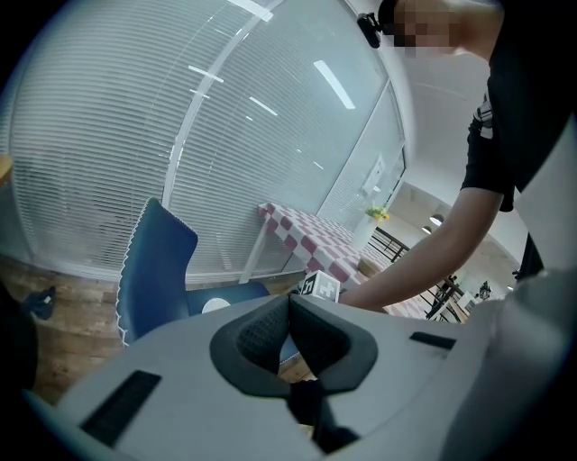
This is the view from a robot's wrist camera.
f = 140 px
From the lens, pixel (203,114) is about 429 millimeters away.
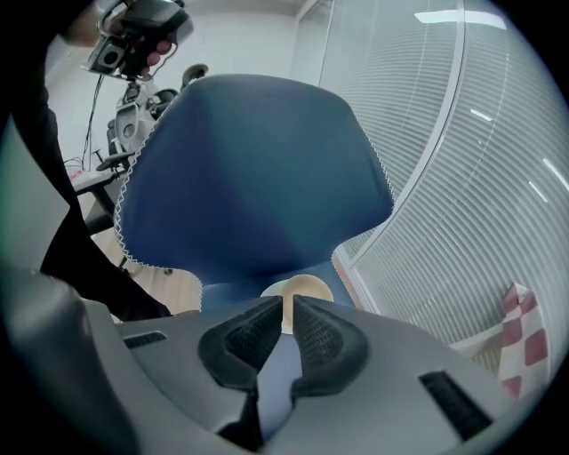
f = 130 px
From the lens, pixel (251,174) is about 182 millimeters away.
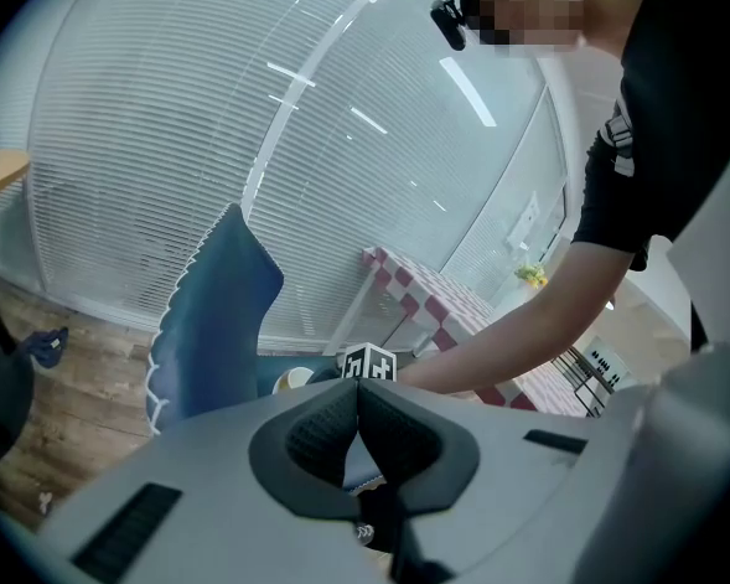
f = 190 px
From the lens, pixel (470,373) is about 263 millimeters away.
